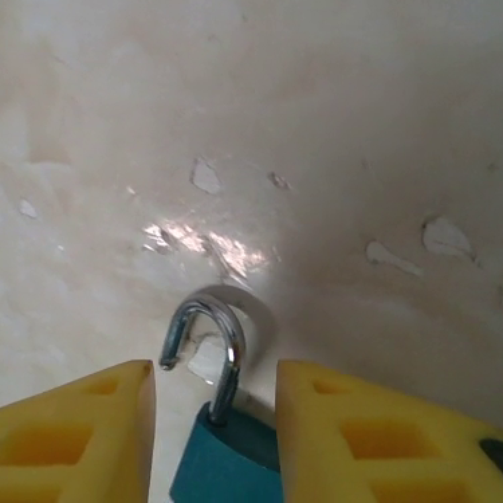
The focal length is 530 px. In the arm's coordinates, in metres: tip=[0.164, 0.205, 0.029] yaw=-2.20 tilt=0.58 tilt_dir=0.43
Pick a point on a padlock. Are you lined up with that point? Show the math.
Padlock: at (226, 466)
Where the gripper would land: (263, 340)
Gap right in the picture ≈ -0.003 m
Gap up in the picture ≈ -0.025 m
Picture right, in the arm's axes = (cos(yaw), sin(yaw)) = (cos(-2.20), sin(-2.20)) = (-0.589, -0.808)
Picture up, in the arm's axes = (-sin(yaw), cos(yaw)) = (0.808, -0.589)
Move = gap right × picture right + gap up × picture up = -0.003 × (-0.589, -0.808) + (-0.025) × (0.808, -0.589) = (-0.018, 0.017) m
Goal = tip + move = (0.164, 0.205) + (-0.018, 0.017) = (0.146, 0.222) m
Distance to move = √((-0.018)² + 0.017²) = 0.025 m
Lined up (within 0.02 m)? 0.025 ≥ 0.02, so no
